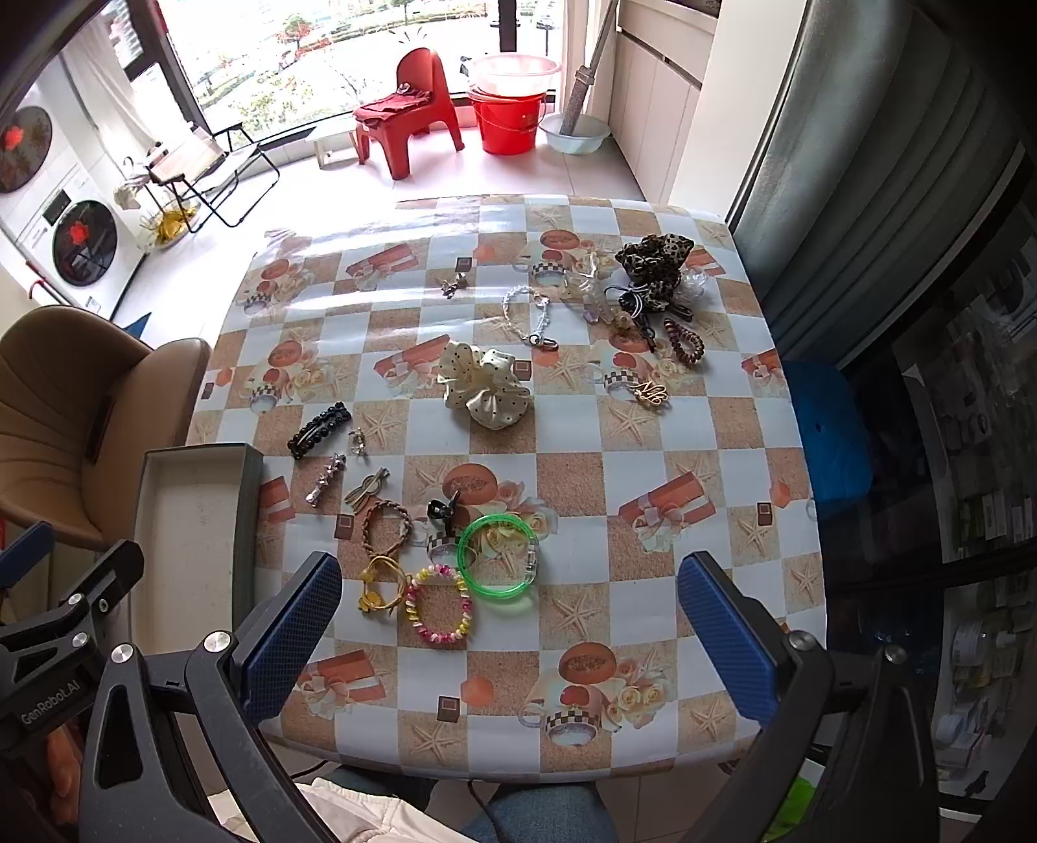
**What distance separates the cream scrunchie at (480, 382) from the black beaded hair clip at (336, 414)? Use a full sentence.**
The black beaded hair clip at (336, 414) lies at a distance from the cream scrunchie at (480, 382) of about 0.166 m.

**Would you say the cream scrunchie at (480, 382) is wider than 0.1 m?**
no

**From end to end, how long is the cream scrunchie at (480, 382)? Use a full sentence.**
Taking its longest dimension, the cream scrunchie at (480, 382) measures about 0.099 m.

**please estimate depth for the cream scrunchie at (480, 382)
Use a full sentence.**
The distance from the camera to the cream scrunchie at (480, 382) is 0.394 m.

